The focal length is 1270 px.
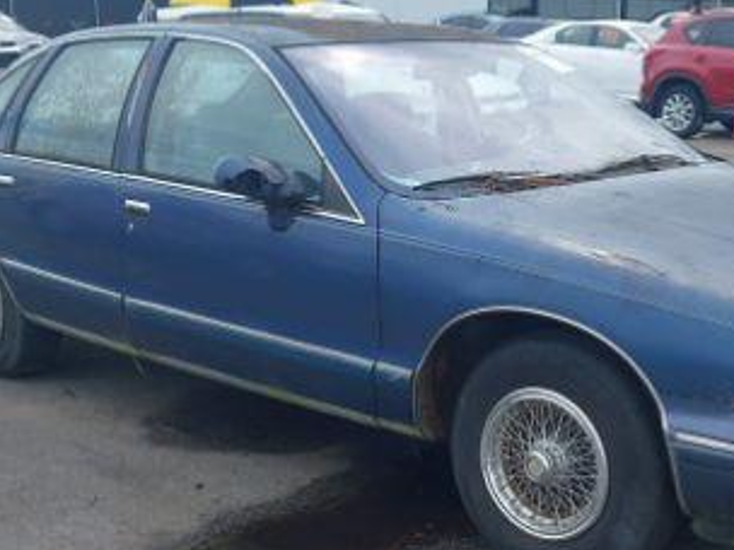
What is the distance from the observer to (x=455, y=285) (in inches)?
147

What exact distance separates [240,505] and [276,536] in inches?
12.3

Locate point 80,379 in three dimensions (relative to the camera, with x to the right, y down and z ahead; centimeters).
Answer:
(-130, 48, 591)

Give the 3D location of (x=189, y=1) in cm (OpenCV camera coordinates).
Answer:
(-260, -403, 1947)

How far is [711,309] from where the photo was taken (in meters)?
3.26

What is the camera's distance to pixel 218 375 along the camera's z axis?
182 inches

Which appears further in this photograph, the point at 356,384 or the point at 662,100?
the point at 662,100

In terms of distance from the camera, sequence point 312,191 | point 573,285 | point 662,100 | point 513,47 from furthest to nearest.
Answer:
1. point 662,100
2. point 513,47
3. point 312,191
4. point 573,285

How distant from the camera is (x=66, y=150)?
525 cm

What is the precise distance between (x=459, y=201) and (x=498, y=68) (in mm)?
1088

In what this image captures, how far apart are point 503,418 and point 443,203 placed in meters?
0.69

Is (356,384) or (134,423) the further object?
(134,423)

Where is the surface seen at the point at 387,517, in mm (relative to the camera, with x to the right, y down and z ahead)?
(67, 809, 4205)

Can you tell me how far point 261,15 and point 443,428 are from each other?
2071mm

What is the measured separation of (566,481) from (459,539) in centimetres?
55

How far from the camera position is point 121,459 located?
15.9ft

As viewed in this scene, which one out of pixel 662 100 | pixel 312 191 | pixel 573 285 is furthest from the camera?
pixel 662 100

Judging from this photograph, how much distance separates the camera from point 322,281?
13.5 feet

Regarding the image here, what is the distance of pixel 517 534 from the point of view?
12.2 feet

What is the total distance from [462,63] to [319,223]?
103 cm

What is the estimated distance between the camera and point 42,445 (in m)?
5.01

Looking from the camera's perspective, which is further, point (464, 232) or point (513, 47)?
point (513, 47)

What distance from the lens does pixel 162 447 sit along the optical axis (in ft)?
16.3
